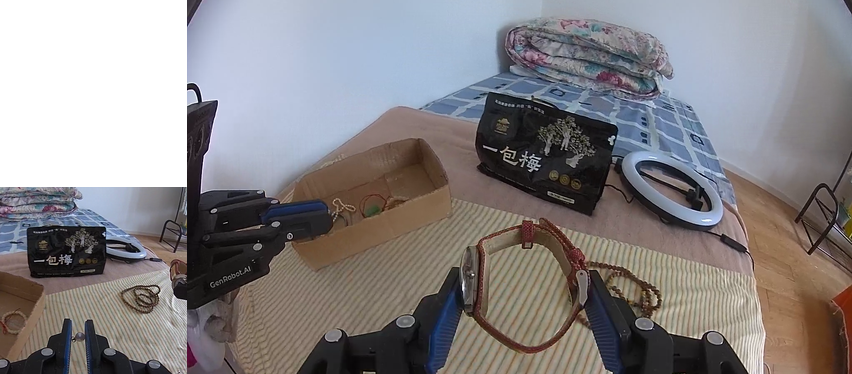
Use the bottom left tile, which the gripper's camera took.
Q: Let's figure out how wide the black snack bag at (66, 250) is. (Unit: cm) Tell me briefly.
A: Around 15.2 cm across.
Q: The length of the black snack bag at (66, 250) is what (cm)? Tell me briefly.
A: Roughly 23.5 cm.
